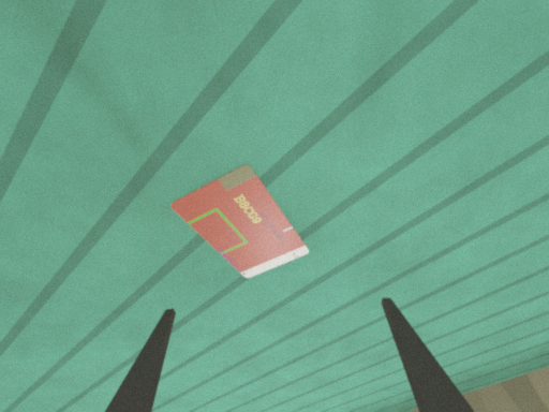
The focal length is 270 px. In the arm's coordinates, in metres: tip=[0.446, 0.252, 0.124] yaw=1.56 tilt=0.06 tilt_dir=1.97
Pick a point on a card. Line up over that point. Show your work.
Card: pixel (241, 222)
Where the gripper would land: (269, 226)
Gap right in the image ≈ -0.017 m
Gap up in the image ≈ 0.006 m
Image right, in the arm's axes = (cos(yaw), sin(yaw)) = (cos(1.56), sin(1.56)) = (0.011, 1.000)
Image up, in the arm's axes = (-sin(yaw), cos(yaw)) = (-1.000, 0.011)
Move = gap right × image right + gap up × image up = -0.017 × (0.011, 1.000) + 0.006 × (-1.000, 0.011) = (-0.006, -0.017) m
Target = tip + move = (0.446, 0.252) + (-0.006, -0.017) = (0.440, 0.235) m
Distance to move = √((-0.006)² + (-0.017)²) = 0.018 m
Lined up already (within 0.02 m)? 0.018 < 0.02, so yes
